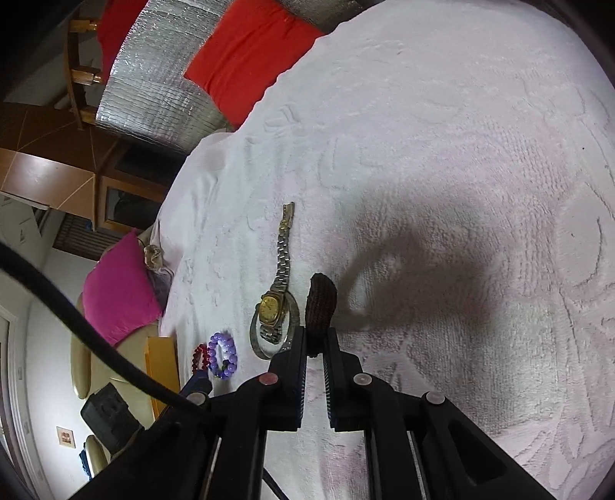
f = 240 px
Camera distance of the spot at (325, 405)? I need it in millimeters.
143 millimeters.
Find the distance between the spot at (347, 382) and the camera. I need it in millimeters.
78 millimeters.
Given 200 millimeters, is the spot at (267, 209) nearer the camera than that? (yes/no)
No.
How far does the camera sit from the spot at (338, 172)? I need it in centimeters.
18.2 centimeters.
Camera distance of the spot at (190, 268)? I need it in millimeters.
465 millimeters.
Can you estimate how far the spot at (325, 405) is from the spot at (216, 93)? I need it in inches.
33.3 inches.
